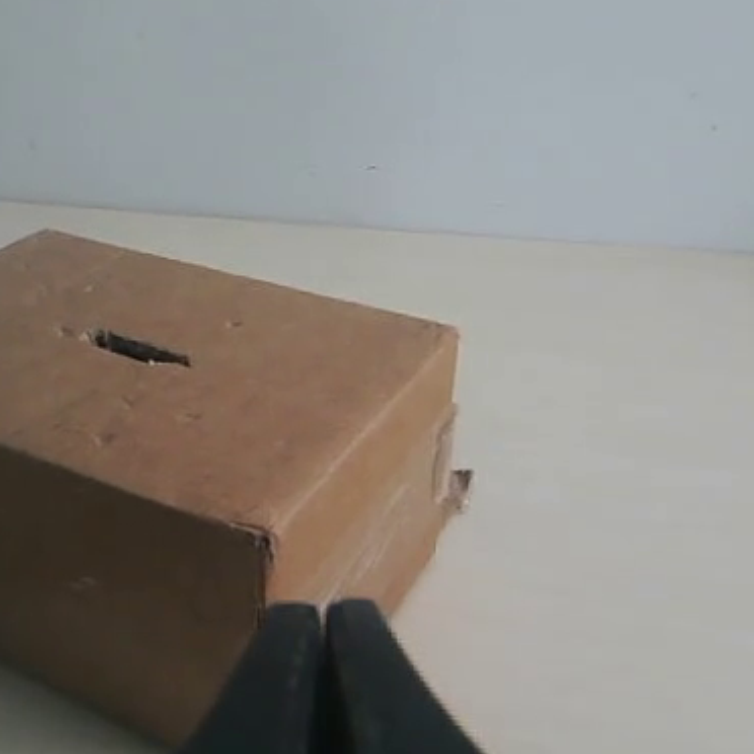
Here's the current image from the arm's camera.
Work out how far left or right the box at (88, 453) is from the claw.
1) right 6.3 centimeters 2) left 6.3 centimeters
2
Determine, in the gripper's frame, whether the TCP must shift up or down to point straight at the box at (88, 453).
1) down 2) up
1
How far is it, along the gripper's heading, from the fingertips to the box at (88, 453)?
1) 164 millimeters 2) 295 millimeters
1
